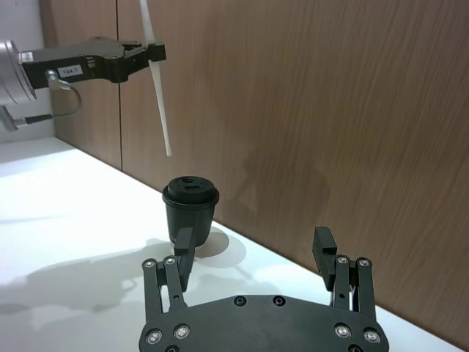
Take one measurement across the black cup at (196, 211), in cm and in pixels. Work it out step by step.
Actual size ≈ 7.1 cm
Endpoints: (166, 206), (213, 214)
Apparent size = √((213 − 166)² + (214 − 206)²) = 48 px
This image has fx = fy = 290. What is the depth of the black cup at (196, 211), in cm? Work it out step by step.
Depth = focal length × actual size ÷ apparent size = 290 × 7.1 ÷ 48 = 42.9 cm
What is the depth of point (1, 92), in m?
0.295
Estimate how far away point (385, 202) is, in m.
0.365
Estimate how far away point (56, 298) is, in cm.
35.7
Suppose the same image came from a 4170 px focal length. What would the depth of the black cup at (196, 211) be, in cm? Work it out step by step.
Depth = focal length × actual size ÷ apparent size = 4170 × 7.1 ÷ 48 = 616.8 cm
